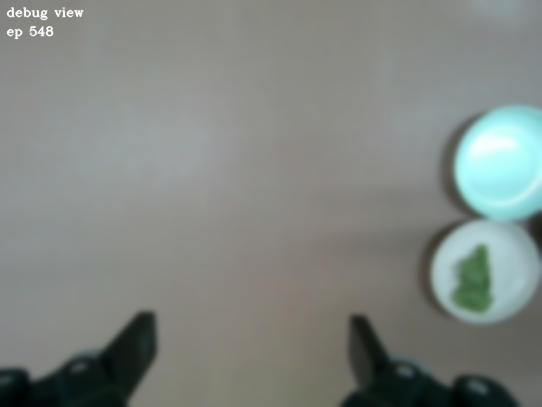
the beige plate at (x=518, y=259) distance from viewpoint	24 in
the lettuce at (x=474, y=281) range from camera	23 in
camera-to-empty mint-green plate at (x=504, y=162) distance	23 in
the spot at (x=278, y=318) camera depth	25 in
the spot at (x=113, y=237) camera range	25 in
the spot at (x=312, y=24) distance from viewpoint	23 in
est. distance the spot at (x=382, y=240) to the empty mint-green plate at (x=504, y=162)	10 in
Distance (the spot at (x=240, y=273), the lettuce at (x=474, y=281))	17 in
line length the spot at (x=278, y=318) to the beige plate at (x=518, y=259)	18 in
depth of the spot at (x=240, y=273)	25 in
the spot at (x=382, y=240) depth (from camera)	24 in
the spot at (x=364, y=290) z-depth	25 in
